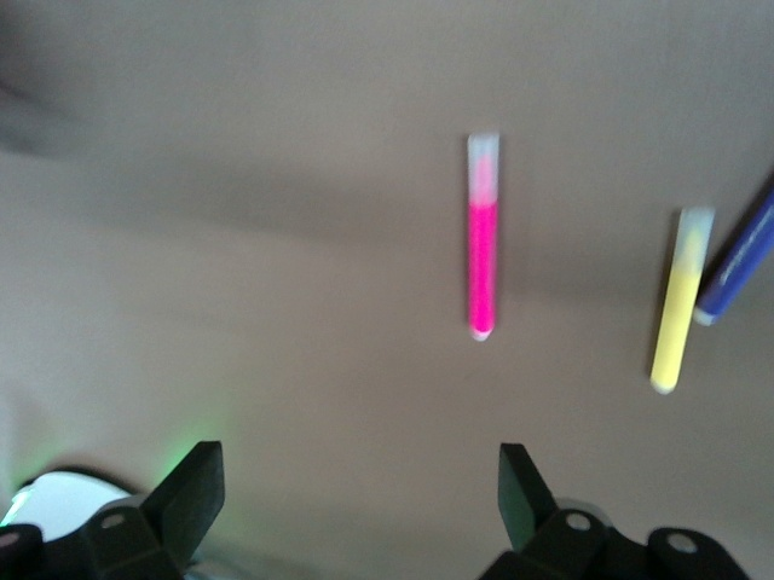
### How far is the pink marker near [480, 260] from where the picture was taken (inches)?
10.9

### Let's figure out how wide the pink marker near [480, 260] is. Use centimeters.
1.7

